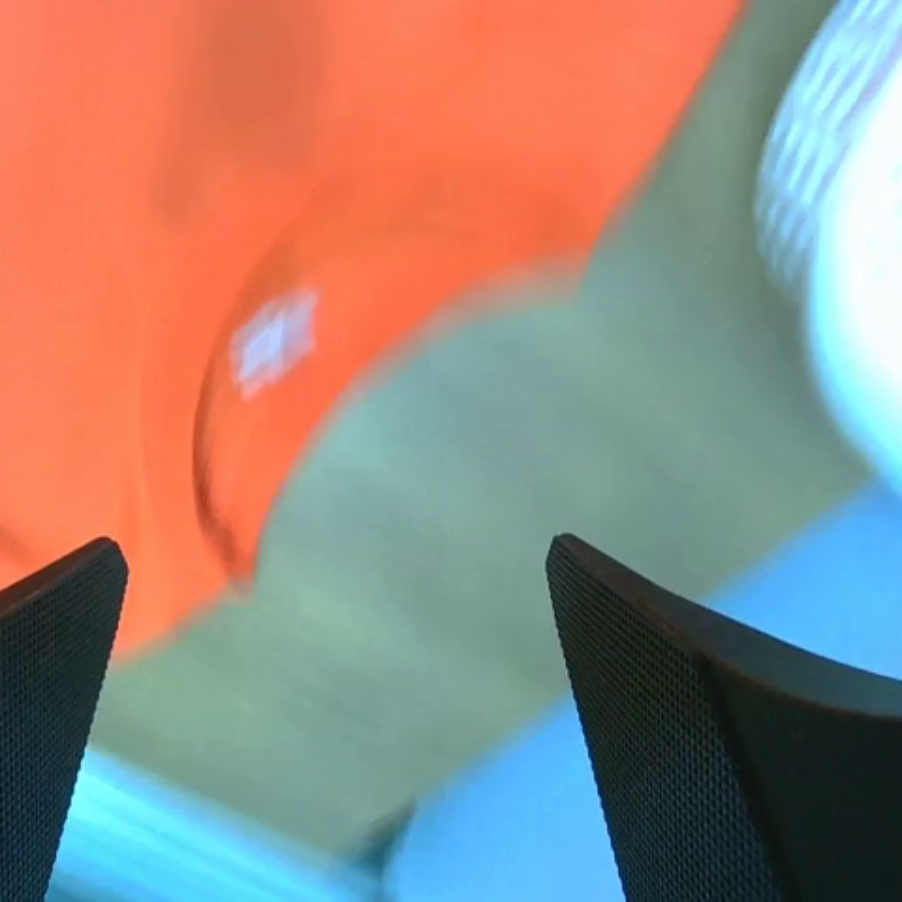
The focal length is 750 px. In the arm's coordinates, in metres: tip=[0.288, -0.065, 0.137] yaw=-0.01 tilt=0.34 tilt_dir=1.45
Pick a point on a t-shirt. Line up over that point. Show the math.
T-shirt: pixel (85, 252)
Spot straight below the gripper: (329, 329)
Gap right in the picture ≈ -0.077 m
Gap up in the picture ≈ 0.028 m
Picture right, in the arm's axes = (cos(yaw), sin(yaw)) = (cos(-0.01), sin(-0.01)) = (1.000, -0.010)
Picture up, in the arm's axes = (-sin(yaw), cos(yaw)) = (0.010, 1.000)
Move = gap right × picture right + gap up × picture up = -0.077 × (1.000, -0.010) + 0.028 × (0.010, 1.000) = (-0.077, 0.029) m
Goal = tip + move = (0.288, -0.065) + (-0.077, 0.029) = (0.211, -0.036) m
Distance to move = √((-0.077)² + 0.029²) = 0.082 m
Lined up to begin with (within 0.02 m)? 0.082 ≥ 0.02, so no
